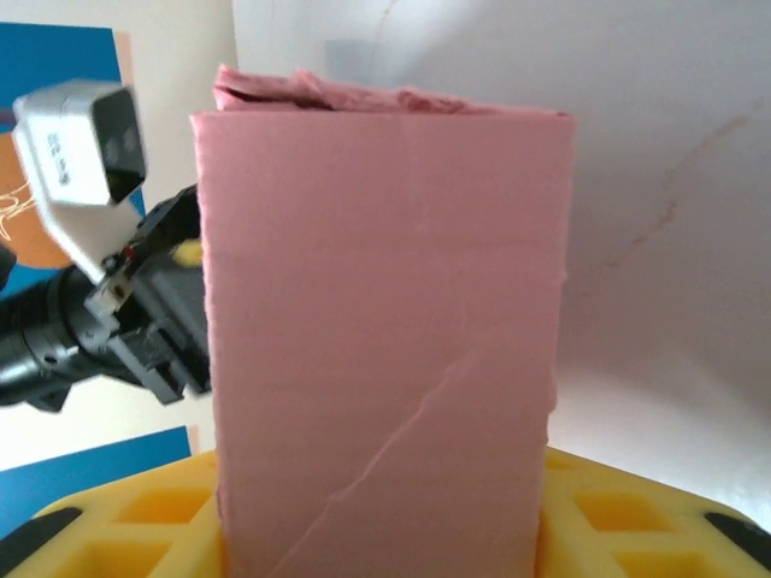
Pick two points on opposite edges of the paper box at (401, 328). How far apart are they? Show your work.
Actual span: about 4.3 cm
Edge pixels: (209, 322), (557, 334)
Apparent span = sqrt((557 - 209)^2 + (334 - 322)^2) = 348 px
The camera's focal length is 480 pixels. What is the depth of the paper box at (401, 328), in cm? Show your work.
Distance = focal length * actual span / apparent span = 480 * 4.3 / 348 = 5.9 cm
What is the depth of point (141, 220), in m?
0.23
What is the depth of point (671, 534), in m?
0.06
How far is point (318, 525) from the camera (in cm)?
6.2
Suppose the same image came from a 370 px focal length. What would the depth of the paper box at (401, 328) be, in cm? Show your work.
Distance = focal length * actual span / apparent span = 370 * 4.3 / 348 = 4.6 cm
